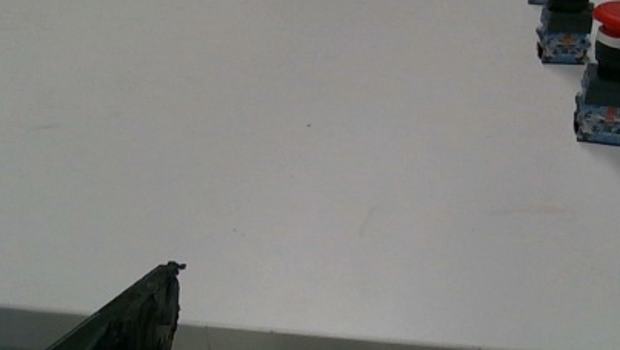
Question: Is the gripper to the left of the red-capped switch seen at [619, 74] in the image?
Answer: yes

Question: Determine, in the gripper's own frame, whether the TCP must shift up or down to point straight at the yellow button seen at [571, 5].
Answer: down

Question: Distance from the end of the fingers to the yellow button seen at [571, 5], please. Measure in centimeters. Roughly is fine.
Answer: 38 cm

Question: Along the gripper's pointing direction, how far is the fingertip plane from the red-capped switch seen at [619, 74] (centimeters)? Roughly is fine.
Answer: 23 cm

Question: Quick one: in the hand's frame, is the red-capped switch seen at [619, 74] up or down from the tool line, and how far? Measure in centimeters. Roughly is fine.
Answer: 6 cm down

